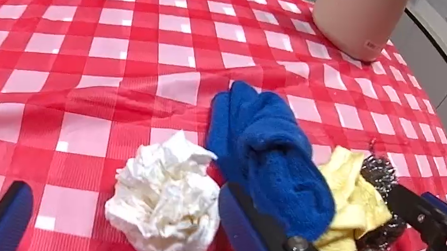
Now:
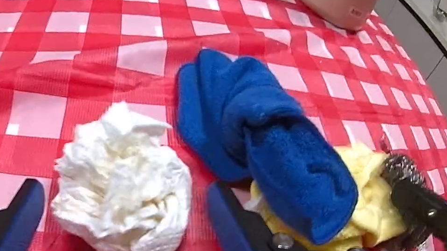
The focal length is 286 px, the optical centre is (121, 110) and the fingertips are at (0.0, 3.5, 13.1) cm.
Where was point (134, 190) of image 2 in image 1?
[178, 205]
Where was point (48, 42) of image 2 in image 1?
[92, 67]
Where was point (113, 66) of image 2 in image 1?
[153, 94]
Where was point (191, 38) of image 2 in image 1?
[221, 71]
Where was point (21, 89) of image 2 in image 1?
[71, 111]
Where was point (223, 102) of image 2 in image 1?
[241, 131]
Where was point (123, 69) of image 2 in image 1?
[162, 98]
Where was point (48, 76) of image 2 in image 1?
[96, 100]
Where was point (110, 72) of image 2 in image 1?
[150, 100]
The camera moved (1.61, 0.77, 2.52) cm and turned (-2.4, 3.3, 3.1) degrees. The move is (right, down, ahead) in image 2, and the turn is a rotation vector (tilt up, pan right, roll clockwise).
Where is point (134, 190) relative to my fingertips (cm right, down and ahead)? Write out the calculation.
Same point in image 1: (178, 205)
Lens distortion: too large to triangulate
Depth by eye ≈ 10.4 cm
Right of the camera = (x − centre x) × depth / focal length = (134 − 121) × 10.4 / 286 = 0.5 cm
Down from the camera = (y − centre y) × depth / focal length = (190 − 110) × 10.4 / 286 = 2.9 cm
Offset = (right, down, depth) − fingertips = (0.5, 2.9, 10.4) − (0.0, 3.5, 13.1) = (0.5, -0.6, -2.7) cm
Between the fingers? maybe
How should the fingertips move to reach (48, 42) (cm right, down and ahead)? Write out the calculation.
Same point in image 1: (92, 67)
Lens distortion: too large to triangulate
Depth by eye ≈ 21.7 cm
Right of the camera ≈ -5.8 cm
Down from the camera ≈ -5.4 cm
Offset = (right, down, depth) − fingertips = (-5.8, -5.4, 21.7) − (0.0, 3.5, 13.1) = (-5.8, -8.9, 8.6) cm
Between the fingers? no
